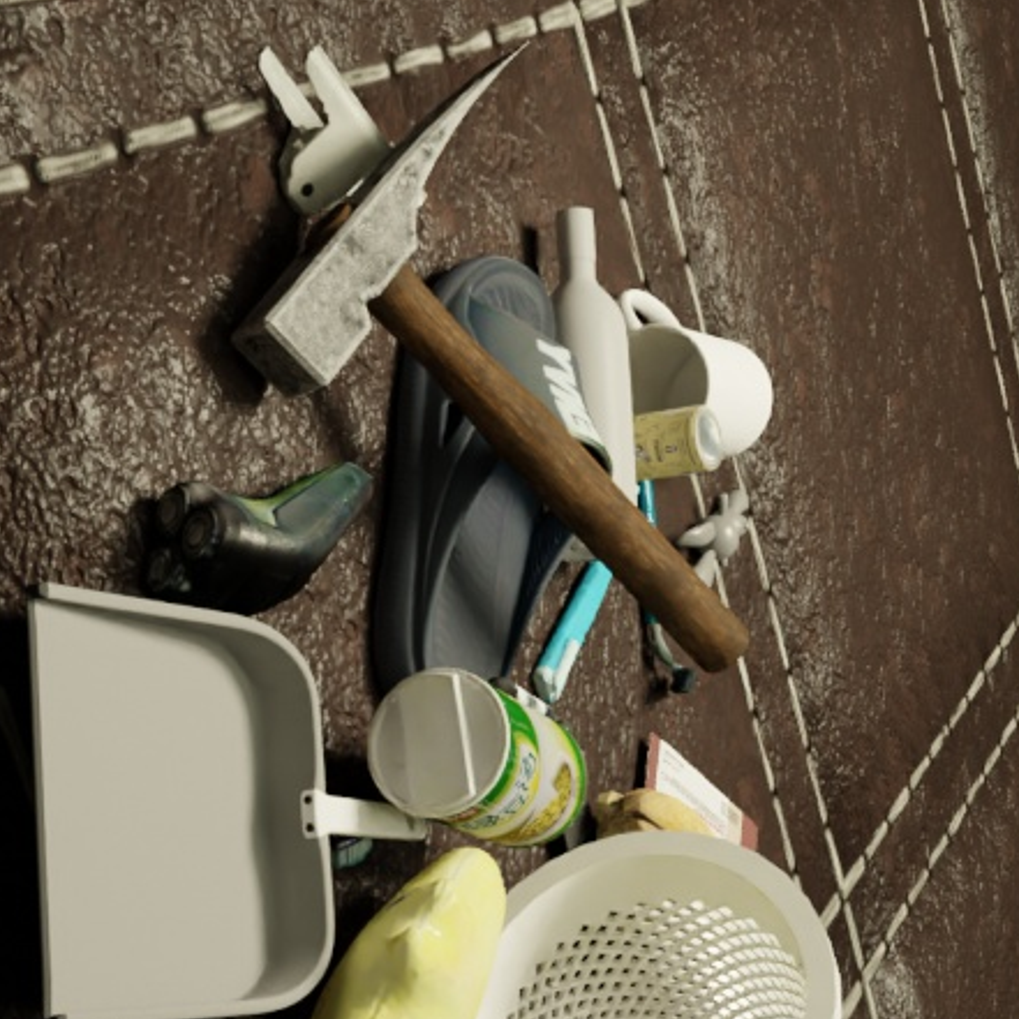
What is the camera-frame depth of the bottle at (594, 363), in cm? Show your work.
Edges: (583, 207), (634, 518)
Real size parallel to the image plane ~ 17.7 cm
Size in pixels = sqrt((634 - 583)**2 + (518 - 207)**2) = 315 px
Focal length ~ 2120 px
Distance = focal length * real size / size in pixels = 2120 * 17.7 / 315 = 119.1 cm
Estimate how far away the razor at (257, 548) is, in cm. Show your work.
Edges: (148, 521), (371, 492)
Real size parallel to the image plane ~ 9.8 cm
Size in pixels = sqrt((371 - 148)**2 + (521 - 492)**2) = 225 px
Distance = focal length * real size / size in pixels = 2120 * 9.8 / 225 = 92.3 cm
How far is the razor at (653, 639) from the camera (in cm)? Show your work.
Edges: (639, 483), (688, 692)
Real size parallel to the image plane ~ 13.0 cm
Size in pixels = sqrt((688 - 639)**2 + (692 - 483)**2) = 215 px
Distance = focal length * real size / size in pixels = 2120 * 13.0 / 215 = 128.2 cm
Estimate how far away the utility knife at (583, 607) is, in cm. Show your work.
Edges: (647, 482), (536, 700)
Real size parallel to the image plane ~ 14.0 cm
Size in pixels = sqrt((647 - 536)**2 + (700 - 482)**2) = 245 px
Distance = focal length * real size / size in pixels = 2120 * 14.0 / 245 = 121.1 cm
